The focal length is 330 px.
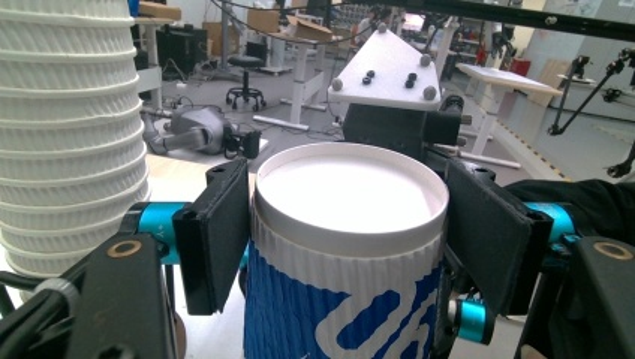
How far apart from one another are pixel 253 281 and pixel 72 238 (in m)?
0.136

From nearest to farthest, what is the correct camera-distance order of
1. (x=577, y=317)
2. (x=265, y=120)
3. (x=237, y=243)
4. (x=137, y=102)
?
(x=577, y=317) < (x=237, y=243) < (x=137, y=102) < (x=265, y=120)

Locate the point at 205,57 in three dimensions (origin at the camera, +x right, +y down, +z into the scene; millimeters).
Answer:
(-1487, -1622, 4312)

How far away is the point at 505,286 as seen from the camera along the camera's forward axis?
0.240ft

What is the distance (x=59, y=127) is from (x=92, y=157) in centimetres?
2.0

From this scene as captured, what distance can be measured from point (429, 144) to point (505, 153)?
319.2cm

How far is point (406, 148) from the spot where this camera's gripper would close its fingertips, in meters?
0.068

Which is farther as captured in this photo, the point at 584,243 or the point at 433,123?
the point at 433,123

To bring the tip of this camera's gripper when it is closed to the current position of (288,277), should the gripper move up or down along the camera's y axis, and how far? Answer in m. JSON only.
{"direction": "down", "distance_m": 0.018}

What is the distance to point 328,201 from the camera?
9.0 centimetres

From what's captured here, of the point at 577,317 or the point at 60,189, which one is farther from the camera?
the point at 60,189

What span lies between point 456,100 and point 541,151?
3342 millimetres

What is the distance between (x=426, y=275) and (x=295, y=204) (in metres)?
0.040

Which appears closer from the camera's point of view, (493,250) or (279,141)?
(493,250)

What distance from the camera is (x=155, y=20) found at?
7.183ft

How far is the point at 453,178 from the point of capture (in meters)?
0.098

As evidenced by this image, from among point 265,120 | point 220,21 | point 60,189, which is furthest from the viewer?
point 220,21

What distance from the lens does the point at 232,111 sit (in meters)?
2.998

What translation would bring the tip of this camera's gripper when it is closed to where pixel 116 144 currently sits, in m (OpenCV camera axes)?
(-0.116, -0.026, 0.057)

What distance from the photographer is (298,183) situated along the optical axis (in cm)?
9.8

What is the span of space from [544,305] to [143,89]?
9.107 ft

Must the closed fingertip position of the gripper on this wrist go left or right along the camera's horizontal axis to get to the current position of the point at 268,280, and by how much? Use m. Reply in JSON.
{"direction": "left", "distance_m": 0.023}

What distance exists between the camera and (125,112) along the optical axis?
172 millimetres

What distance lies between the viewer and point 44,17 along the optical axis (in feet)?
0.446

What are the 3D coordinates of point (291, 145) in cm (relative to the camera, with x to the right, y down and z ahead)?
(-20.4, -25.9, 252.5)

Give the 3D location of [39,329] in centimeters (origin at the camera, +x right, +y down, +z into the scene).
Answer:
(-4.9, 2.7, 5.8)

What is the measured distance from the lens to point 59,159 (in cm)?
15.6
